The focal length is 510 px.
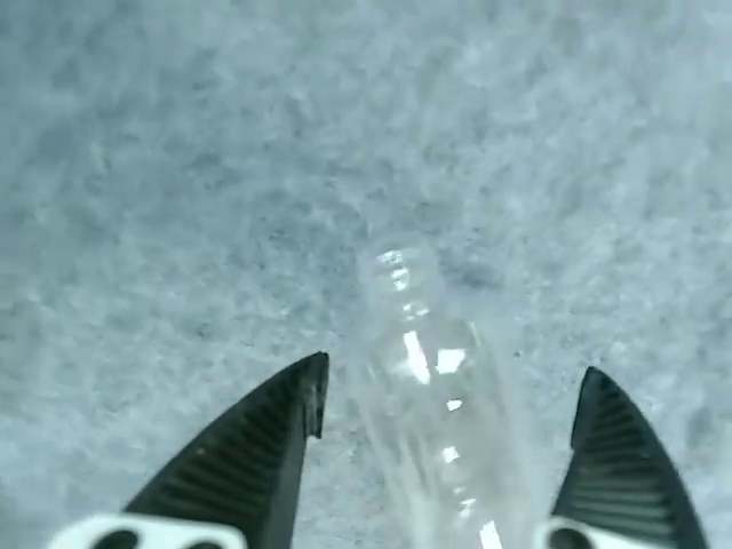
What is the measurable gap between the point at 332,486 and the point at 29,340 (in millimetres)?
106

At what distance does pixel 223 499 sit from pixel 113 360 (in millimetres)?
95

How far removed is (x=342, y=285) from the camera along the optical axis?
147 millimetres

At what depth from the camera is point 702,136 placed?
0.422ft

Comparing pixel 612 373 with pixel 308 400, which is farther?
pixel 612 373

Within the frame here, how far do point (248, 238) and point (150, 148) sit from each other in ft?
0.109

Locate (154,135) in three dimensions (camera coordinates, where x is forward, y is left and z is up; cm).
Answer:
(13.2, 5.7, 3.6)

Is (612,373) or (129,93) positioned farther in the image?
(612,373)

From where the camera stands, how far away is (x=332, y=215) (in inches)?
5.46

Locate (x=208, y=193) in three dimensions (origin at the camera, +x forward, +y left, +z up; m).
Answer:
(0.137, 0.045, 0.022)

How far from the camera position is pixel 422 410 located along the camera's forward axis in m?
0.163

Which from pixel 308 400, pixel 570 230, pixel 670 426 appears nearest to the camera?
pixel 308 400

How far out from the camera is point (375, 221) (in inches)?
5.47

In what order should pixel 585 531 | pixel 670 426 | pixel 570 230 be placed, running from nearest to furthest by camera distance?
1. pixel 585 531
2. pixel 570 230
3. pixel 670 426

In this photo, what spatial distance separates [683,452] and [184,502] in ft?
0.511

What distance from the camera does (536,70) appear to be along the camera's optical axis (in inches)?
4.87

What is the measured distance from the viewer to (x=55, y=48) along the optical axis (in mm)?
124

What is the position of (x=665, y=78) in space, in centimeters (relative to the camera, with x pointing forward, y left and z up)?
(12.4, -6.9, 4.7)

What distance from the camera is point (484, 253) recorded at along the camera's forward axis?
0.142 metres

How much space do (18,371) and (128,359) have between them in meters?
0.036

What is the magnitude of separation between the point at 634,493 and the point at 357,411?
3.72 inches

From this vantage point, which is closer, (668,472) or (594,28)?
(668,472)

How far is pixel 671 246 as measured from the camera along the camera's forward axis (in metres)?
0.140
